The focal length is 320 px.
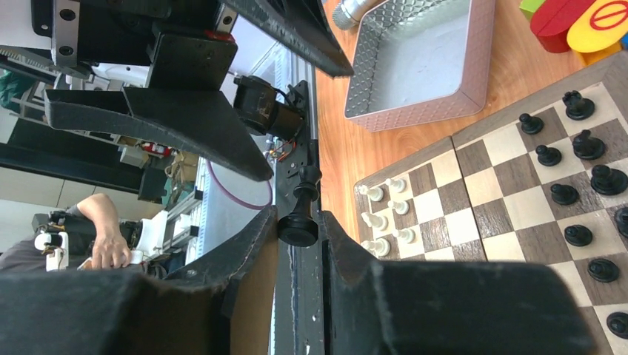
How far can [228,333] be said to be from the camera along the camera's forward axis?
6.3cm

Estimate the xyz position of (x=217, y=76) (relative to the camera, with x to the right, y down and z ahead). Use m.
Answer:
(-0.063, -0.067, 0.213)

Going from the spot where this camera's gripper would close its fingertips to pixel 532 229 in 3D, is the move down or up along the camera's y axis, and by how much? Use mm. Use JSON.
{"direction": "down", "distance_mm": 25}

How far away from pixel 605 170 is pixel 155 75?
30.6cm

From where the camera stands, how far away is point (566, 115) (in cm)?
25.2

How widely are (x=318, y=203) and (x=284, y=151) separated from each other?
164 mm

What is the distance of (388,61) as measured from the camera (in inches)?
18.46

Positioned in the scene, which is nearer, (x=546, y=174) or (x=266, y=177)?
(x=266, y=177)

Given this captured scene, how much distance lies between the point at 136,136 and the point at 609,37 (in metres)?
0.34

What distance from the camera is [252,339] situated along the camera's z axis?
8.6 cm

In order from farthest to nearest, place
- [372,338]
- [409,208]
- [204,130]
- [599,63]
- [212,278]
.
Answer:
[409,208], [599,63], [204,130], [212,278], [372,338]

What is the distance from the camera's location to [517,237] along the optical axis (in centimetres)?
26.0

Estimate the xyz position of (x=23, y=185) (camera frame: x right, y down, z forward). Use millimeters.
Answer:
(-3166, 104, 3462)

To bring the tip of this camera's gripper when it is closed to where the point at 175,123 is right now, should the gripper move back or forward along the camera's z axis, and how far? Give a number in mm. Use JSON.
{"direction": "forward", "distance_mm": 37}

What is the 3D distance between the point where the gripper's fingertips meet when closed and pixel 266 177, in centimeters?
5.8

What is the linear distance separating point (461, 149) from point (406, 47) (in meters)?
0.20

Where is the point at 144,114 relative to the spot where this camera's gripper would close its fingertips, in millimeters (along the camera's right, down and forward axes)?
(-88, -53, 29)

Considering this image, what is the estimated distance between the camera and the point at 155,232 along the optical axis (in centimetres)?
109.4

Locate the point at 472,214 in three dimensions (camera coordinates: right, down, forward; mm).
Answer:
(150, 36, 294)

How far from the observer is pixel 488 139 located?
0.984 ft

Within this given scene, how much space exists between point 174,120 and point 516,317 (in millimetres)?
191

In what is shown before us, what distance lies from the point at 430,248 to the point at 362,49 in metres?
0.31

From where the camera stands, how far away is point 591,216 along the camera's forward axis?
0.23 m

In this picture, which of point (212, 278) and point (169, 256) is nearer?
point (212, 278)

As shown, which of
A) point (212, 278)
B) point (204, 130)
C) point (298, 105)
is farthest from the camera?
point (298, 105)

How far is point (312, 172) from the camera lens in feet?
0.53

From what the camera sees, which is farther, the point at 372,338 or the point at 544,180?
the point at 544,180
